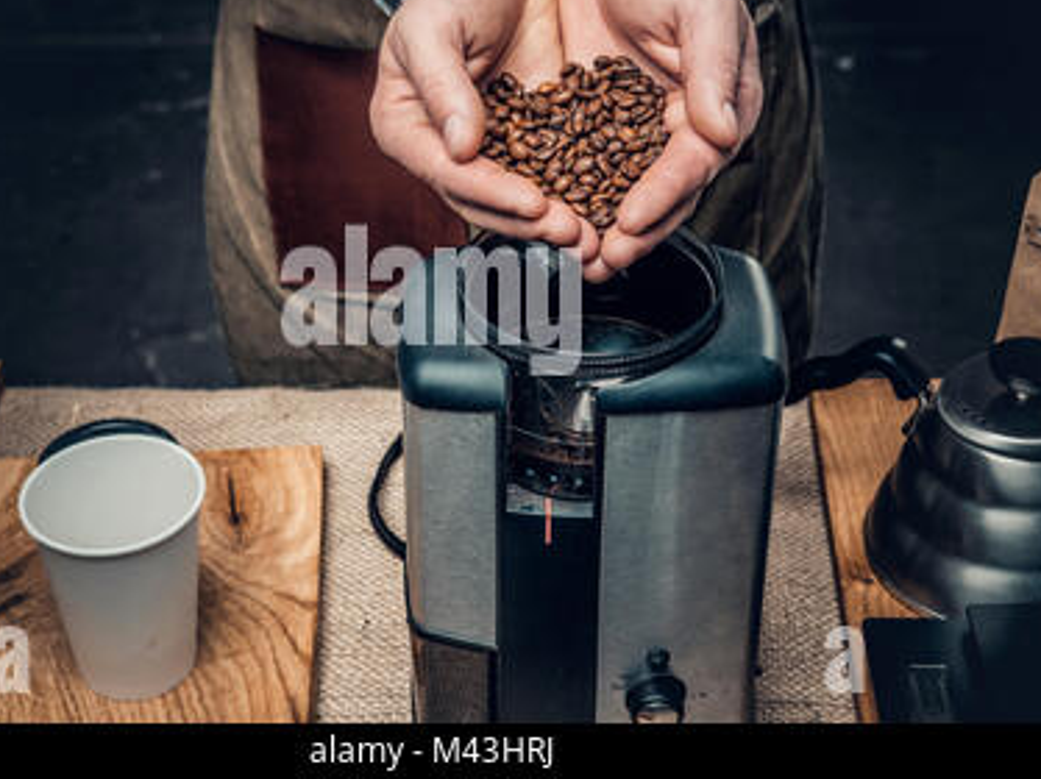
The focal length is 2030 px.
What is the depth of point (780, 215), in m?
1.433
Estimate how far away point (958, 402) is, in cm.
102.1
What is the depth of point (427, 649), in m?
0.992
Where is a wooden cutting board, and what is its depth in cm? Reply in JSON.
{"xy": [229, 605], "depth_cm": 108.4}
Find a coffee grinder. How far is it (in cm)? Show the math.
Pixel: (588, 491)
Edges: (555, 719), (661, 246)
Apparent span = √((661 - 555)² + (719 - 246)²) = 485 px
Actual span ≈ 22.4 cm
Depth = focal length · actual span / apparent span = 2030 · 22.4 / 485 = 93.8 cm
